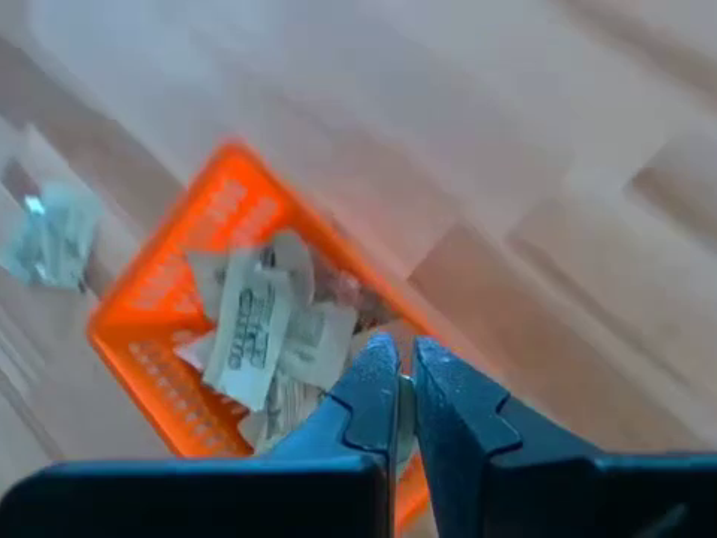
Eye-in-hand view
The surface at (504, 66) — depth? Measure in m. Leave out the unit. 0.219
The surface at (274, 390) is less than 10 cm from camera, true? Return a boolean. False
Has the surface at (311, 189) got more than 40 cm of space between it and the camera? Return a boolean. False
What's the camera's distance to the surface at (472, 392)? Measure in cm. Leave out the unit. 7.6
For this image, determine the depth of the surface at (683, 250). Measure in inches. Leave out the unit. 7.6
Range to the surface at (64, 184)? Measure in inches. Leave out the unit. 11.9
